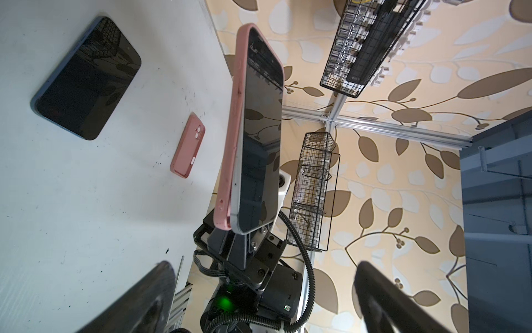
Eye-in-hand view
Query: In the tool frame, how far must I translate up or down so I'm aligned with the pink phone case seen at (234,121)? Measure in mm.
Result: It's 55 millimetres up in the gripper's frame.
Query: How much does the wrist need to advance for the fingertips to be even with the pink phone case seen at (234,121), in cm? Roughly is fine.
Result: Approximately 7 centimetres.
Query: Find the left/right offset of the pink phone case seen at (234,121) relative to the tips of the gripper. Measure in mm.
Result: My estimate is 21 millimetres left.
